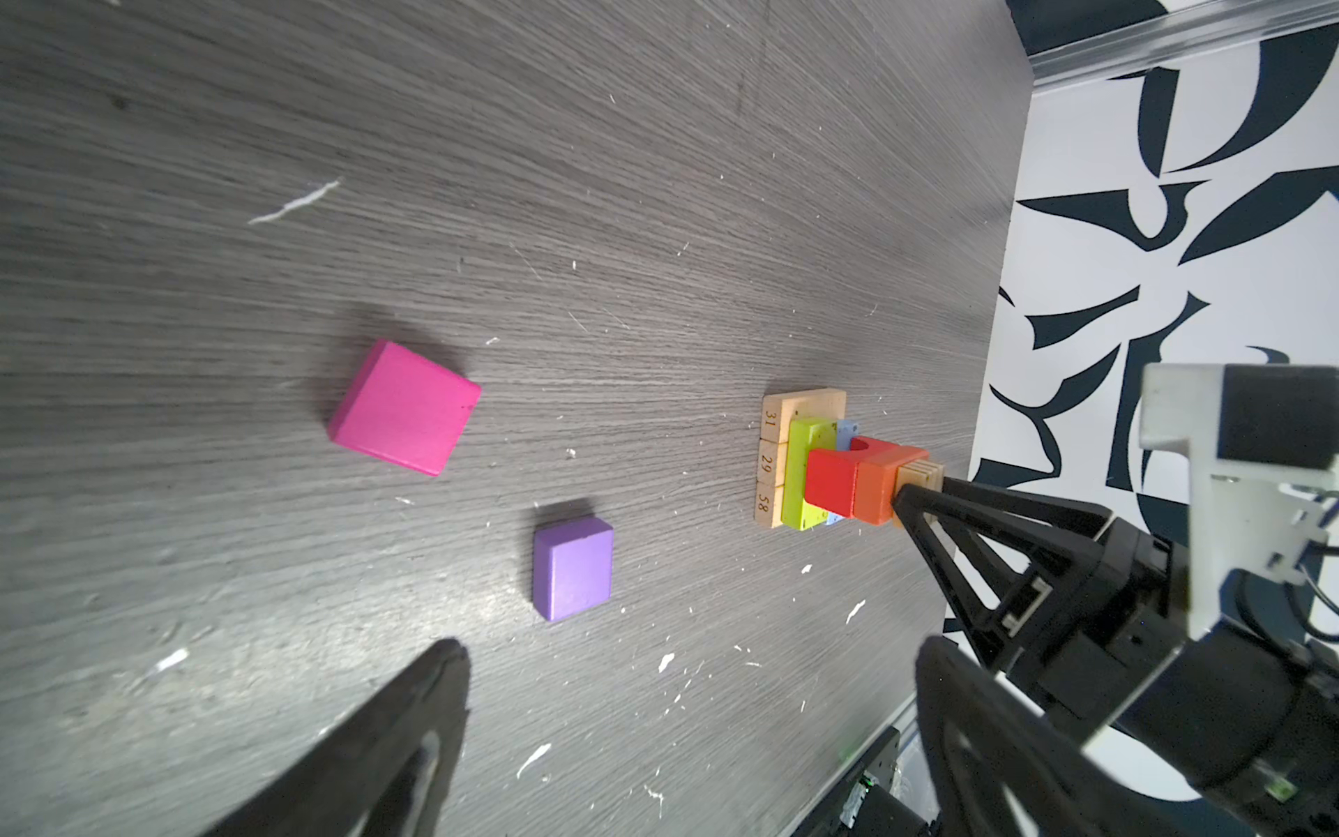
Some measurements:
**Question:** Were the two exactly the same model, which would appear tinier in this gripper's view, the lime green block at (811,431) or the magenta cube at (406,408)?
**Answer:** the lime green block

**Question:** Were the photo printed and hung upside down on a wall, which of the purple cube at (574,547) or the magenta cube at (406,408) would be seen nearer the ceiling?
**Answer:** the purple cube

**Question:** In the camera image, the lime green block at (811,431) is present on which side of the magenta cube at (406,408): left or right?
**Answer:** right

**Question:** If this photo were rotated a quarter turn clockwise, would the lime green block at (811,431) end up above or below the magenta cube at (406,408)?
**Answer:** below

